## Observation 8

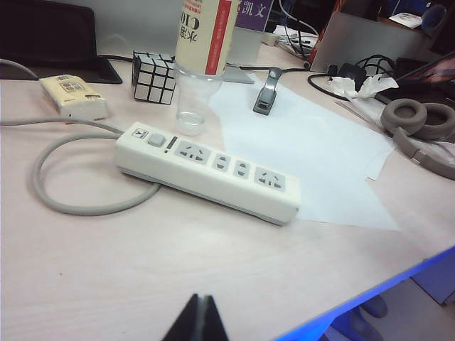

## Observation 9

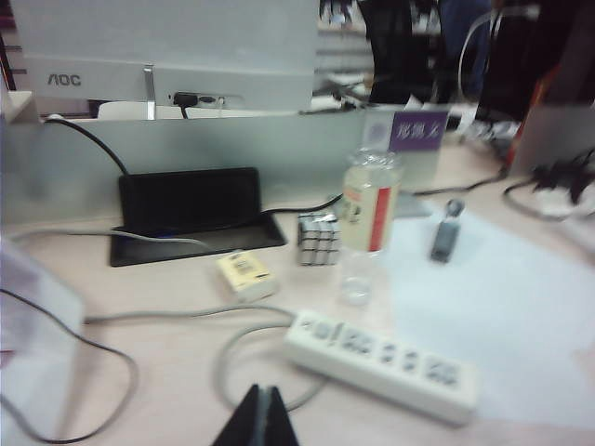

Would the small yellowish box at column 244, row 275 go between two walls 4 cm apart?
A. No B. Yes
A
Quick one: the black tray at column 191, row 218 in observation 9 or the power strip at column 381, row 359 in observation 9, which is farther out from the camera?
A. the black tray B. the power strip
A
